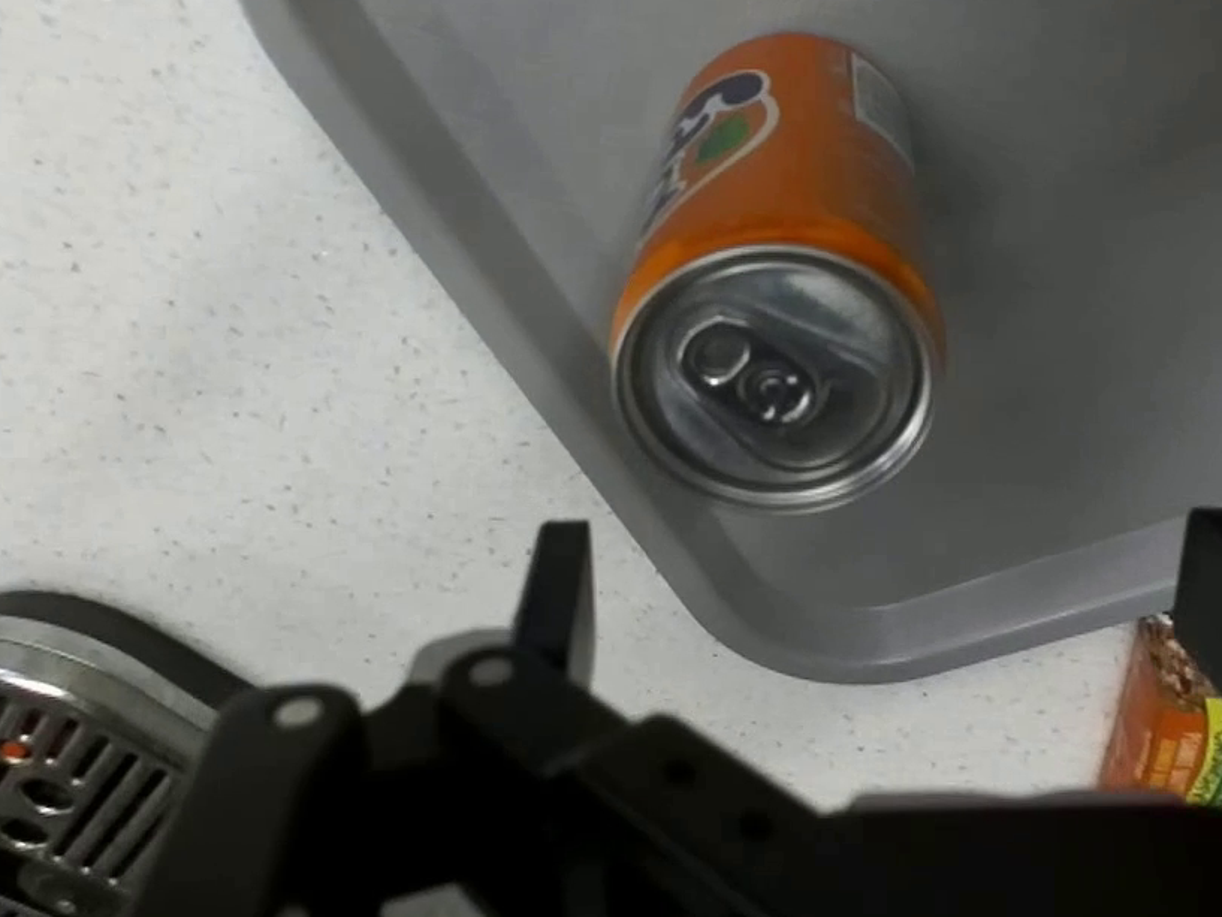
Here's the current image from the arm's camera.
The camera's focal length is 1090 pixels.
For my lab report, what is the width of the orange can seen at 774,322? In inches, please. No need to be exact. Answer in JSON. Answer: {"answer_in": 2}
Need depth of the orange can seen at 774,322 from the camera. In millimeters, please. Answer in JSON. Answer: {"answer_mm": 171}
